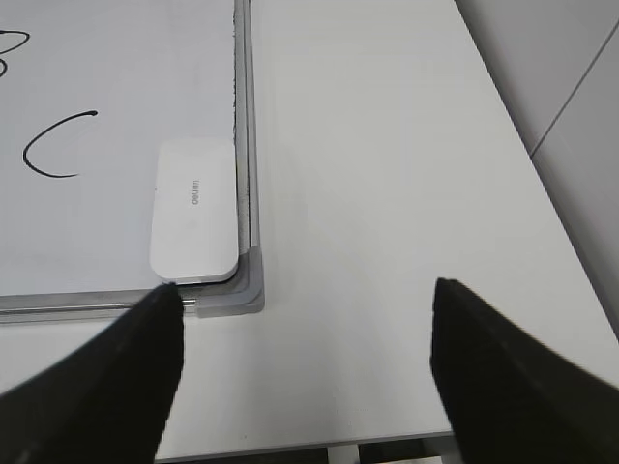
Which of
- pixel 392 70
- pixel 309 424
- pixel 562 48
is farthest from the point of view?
pixel 392 70

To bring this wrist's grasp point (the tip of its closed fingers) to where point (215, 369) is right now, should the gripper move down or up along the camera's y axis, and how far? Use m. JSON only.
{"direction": "down", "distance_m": 0.078}

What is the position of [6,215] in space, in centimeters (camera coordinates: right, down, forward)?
(-23.5, 0.1, 36.8)

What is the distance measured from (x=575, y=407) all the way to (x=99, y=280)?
0.334m

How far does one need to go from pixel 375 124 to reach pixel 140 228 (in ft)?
0.786

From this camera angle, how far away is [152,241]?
13.23 inches

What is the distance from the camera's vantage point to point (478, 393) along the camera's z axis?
0.308ft

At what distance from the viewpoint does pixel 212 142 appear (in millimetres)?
401

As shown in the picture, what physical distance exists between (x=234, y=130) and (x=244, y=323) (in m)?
0.183

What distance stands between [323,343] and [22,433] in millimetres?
281

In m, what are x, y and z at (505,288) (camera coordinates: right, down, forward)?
(0.149, 0.057, 0.369)

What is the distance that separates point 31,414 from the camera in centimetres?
6.8

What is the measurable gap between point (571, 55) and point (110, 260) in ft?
1.375

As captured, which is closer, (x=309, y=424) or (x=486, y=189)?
(x=309, y=424)

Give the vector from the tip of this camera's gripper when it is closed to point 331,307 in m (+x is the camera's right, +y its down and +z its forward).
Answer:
(0.016, 0.043, 0.228)

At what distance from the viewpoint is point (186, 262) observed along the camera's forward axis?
12.91 inches

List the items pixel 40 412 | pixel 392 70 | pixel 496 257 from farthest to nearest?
pixel 392 70 → pixel 496 257 → pixel 40 412

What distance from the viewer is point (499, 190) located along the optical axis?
0.427 meters

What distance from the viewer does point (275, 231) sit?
383mm

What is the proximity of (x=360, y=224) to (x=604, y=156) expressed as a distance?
0.204 meters

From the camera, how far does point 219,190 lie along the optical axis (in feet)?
1.212

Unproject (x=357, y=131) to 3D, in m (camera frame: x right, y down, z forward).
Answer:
(0.044, -0.080, 0.458)

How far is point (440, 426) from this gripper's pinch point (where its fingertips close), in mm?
232

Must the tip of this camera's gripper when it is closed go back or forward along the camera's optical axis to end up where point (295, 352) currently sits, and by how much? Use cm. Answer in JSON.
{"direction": "forward", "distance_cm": 20.7}

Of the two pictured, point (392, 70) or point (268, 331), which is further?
point (392, 70)

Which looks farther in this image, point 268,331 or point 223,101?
point 223,101

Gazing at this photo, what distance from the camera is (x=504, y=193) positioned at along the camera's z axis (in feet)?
1.396
